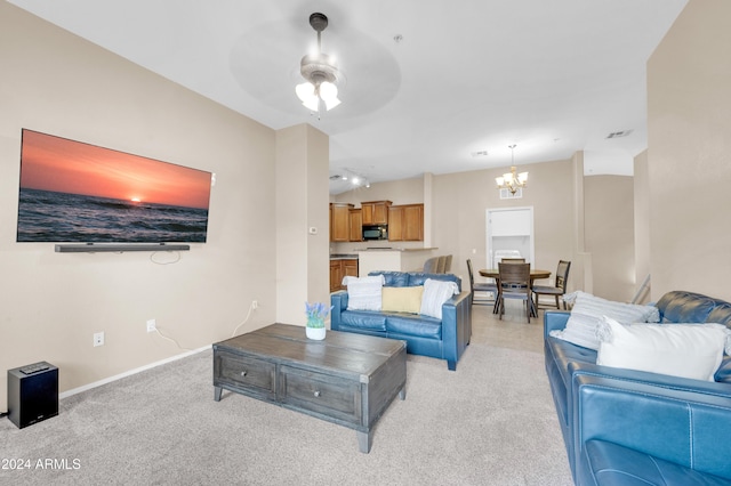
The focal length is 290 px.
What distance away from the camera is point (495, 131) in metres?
4.46

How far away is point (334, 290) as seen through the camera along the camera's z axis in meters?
6.94

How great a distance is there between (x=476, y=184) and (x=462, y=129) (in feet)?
8.29

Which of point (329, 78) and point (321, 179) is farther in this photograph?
point (321, 179)

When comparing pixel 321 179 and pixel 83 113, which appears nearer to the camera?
pixel 83 113

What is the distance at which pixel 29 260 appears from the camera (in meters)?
2.20

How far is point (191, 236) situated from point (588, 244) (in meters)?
7.89

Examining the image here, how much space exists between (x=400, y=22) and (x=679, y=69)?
2148 millimetres

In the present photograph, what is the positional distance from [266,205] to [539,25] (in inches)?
140

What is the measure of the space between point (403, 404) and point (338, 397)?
68 centimetres

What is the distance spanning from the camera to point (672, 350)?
1321 millimetres

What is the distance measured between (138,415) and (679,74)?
4739 mm

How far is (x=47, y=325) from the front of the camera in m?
2.27

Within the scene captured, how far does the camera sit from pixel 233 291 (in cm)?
371

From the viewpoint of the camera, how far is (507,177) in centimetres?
523

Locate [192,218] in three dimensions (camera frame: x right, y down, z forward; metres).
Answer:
(-1.89, -0.27, 3.22)

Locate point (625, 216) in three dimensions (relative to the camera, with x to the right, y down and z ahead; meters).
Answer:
(5.85, -0.60, 6.62)

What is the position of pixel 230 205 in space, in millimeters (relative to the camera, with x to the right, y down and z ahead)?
(-1688, -463, 3666)

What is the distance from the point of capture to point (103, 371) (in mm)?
2582

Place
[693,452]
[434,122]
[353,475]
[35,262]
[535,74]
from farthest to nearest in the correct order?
[434,122] > [535,74] > [35,262] > [353,475] > [693,452]

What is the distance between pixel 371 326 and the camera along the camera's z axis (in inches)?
126

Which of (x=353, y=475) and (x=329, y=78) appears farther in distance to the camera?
(x=329, y=78)

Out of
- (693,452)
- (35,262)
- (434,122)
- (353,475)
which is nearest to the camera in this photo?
(693,452)
